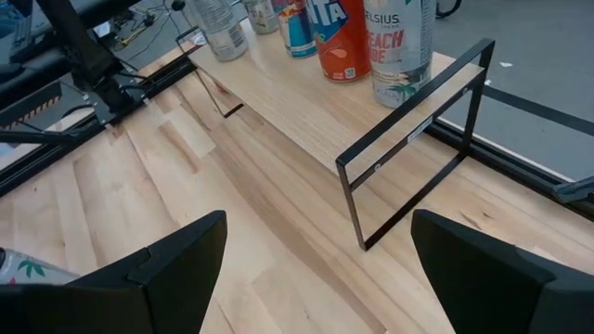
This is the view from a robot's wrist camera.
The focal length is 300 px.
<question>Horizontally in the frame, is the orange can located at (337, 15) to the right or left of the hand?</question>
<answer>right</answer>
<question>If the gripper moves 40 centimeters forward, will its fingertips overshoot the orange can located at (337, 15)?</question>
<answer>yes</answer>
